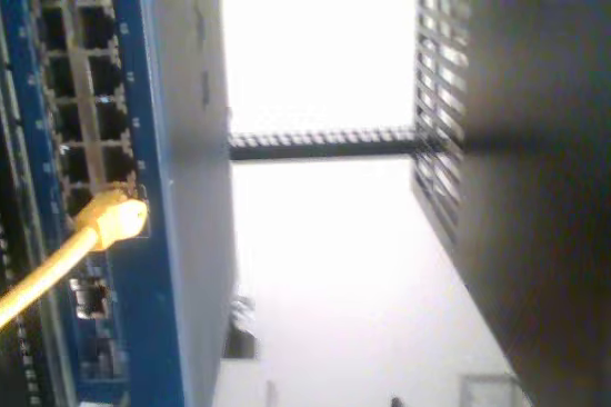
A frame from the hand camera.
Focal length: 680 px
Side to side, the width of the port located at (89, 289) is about 11 mm.
